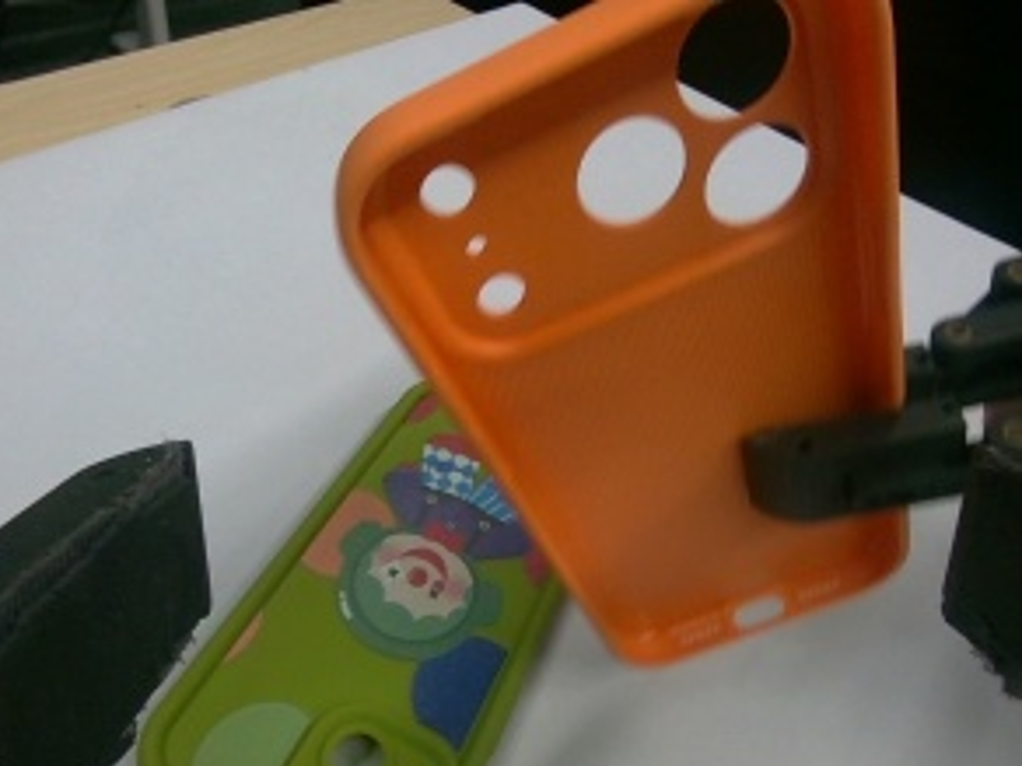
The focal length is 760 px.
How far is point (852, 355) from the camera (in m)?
0.141
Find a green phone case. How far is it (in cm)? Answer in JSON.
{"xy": [369, 683], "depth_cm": 19.2}
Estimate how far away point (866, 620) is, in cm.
24.6
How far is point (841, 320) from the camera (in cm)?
13.5
